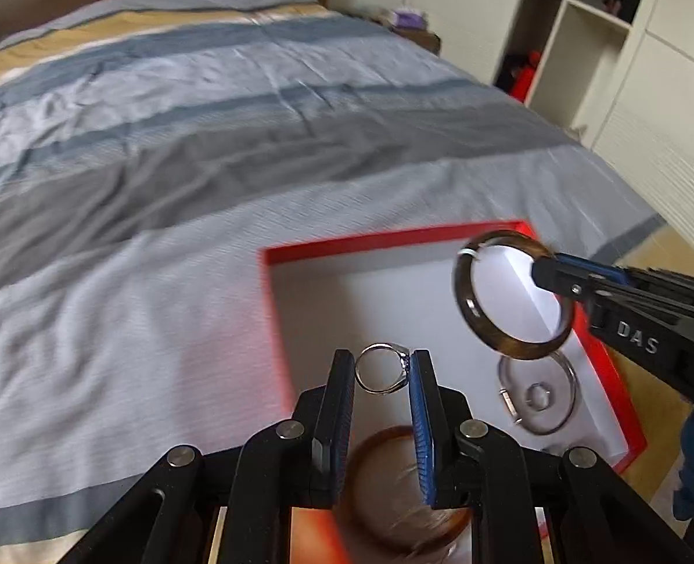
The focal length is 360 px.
[request] The red box at (281, 268) — depth (centimetres)? Leave out the unit.
[reply] 21.9
[request] From the surface at (477, 358), how far is the surface at (93, 227) (centimetres)? Leave out the unit.
[reply] 32.4
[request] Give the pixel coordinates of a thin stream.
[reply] can't see any thin stream
